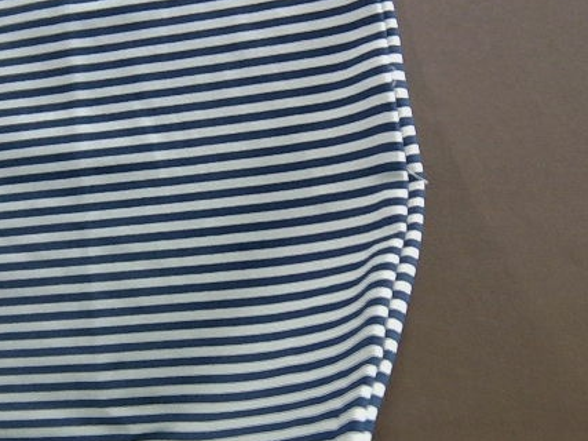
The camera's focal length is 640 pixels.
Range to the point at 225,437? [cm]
21.0 centimeters
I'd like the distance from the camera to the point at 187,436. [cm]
21.5 centimeters
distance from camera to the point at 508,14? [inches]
8.4 inches
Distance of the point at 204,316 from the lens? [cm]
22.2 centimeters
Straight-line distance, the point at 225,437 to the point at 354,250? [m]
0.076 meters
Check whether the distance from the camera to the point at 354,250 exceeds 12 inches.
No
